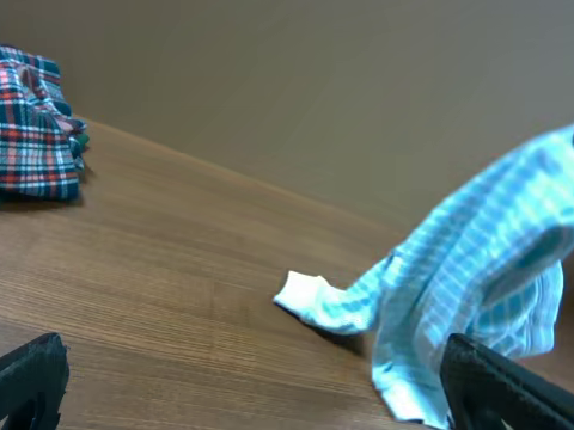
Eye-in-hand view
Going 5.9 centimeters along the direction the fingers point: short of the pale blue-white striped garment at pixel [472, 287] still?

yep

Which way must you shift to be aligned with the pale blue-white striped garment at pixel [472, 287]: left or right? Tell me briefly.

Right, judging by the image.

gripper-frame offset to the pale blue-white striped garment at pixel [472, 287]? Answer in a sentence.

You'd move 14.8 centimeters to the right, 8.8 centimeters down and 14.5 centimeters forward.

